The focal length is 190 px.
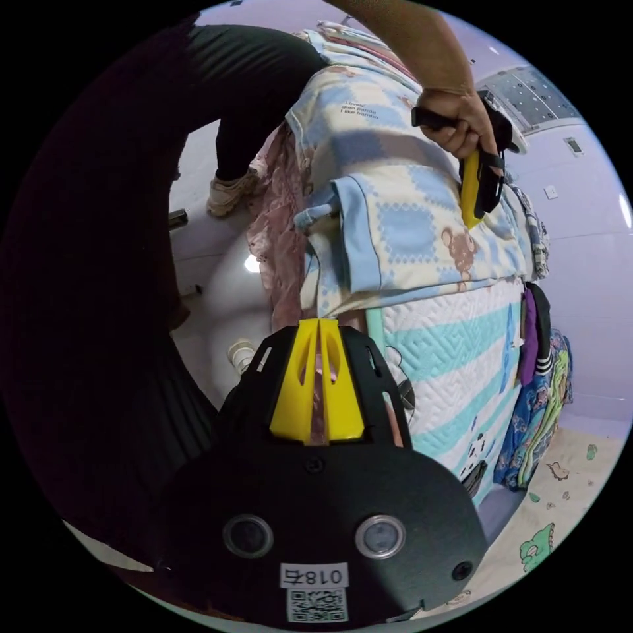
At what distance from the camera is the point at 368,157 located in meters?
0.155

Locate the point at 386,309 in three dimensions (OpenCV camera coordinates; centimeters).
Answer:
(7.4, -1.4, 19.2)

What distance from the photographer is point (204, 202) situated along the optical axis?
0.557 metres

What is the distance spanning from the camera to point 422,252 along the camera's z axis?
6.54 inches

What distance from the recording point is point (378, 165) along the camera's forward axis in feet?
0.509

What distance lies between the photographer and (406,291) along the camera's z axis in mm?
172

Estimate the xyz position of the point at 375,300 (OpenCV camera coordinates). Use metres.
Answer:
(0.056, -0.021, 0.173)

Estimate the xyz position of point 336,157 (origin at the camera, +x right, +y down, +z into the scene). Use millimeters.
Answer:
(21, -185, 160)

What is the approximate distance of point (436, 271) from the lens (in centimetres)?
16.7

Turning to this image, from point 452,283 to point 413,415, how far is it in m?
0.163

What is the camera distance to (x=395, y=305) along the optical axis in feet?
0.621

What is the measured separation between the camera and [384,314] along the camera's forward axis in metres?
0.192

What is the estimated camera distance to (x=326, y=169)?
0.169 metres
